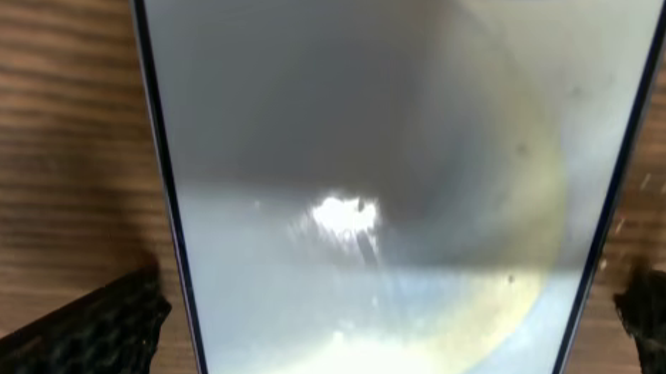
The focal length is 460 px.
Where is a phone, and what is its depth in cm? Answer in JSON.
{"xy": [402, 27], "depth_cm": 7.1}
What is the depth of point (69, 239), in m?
0.090
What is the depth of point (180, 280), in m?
0.094
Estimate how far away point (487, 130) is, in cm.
7.9
